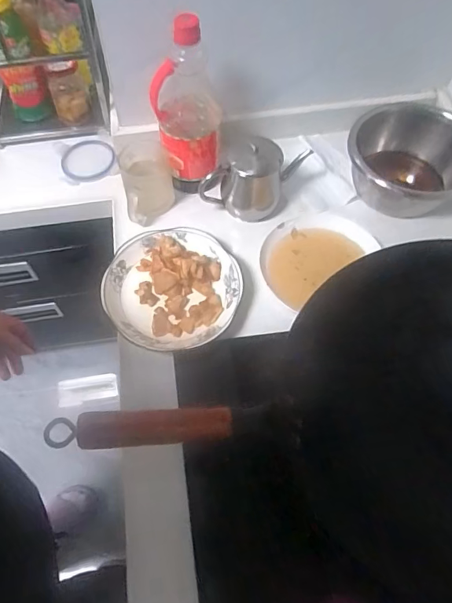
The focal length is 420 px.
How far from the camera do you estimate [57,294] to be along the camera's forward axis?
1.039 m

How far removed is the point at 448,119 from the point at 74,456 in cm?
121.2

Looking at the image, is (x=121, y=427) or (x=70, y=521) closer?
(x=121, y=427)

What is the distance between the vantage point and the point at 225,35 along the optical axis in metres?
0.660

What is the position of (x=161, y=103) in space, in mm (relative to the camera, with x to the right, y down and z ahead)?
(-104, -308, 644)

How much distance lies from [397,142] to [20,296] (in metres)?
0.875

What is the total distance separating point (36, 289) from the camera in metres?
0.995

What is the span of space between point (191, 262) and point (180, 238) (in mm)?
56

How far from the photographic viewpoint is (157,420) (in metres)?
0.392

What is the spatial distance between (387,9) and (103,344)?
3.811 feet

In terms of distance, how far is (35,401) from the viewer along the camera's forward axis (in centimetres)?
131.3

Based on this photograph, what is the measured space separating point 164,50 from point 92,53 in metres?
0.158

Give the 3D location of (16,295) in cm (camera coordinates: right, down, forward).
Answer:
(-52.2, -1.5, 99.6)

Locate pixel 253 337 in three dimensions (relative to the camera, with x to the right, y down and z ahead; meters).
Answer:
(0.033, 0.050, 0.601)

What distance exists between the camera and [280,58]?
0.720 m

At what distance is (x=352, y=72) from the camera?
0.754 metres

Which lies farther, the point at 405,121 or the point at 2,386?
the point at 2,386

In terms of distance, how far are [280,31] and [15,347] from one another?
2.076 feet

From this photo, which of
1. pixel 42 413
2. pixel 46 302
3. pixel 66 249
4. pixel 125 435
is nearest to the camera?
pixel 125 435

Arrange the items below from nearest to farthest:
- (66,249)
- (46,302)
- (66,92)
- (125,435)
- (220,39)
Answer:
(125,435)
(220,39)
(66,92)
(66,249)
(46,302)

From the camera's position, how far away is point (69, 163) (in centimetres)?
74.1

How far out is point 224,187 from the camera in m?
0.662
